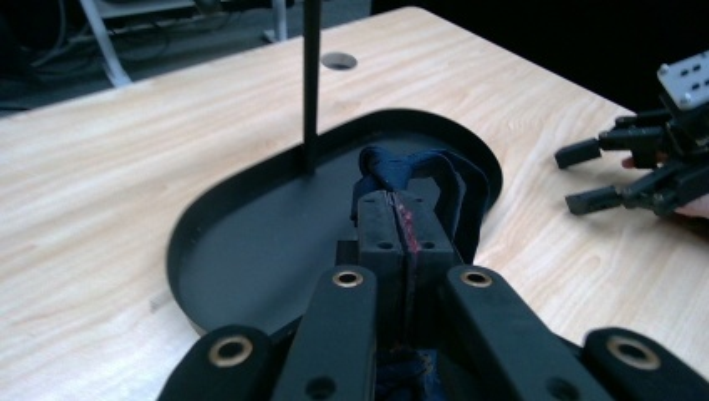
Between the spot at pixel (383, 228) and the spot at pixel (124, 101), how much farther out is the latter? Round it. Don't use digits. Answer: Thirty centimetres.
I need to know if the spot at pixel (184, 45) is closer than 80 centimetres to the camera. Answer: No.
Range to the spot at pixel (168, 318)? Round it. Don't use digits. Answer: Twenty-four centimetres.
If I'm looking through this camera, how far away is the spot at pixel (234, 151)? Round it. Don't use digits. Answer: Thirty-six centimetres.
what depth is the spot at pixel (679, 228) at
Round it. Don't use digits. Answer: Thirty-five centimetres.
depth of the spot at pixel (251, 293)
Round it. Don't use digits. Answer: Twenty-six centimetres.
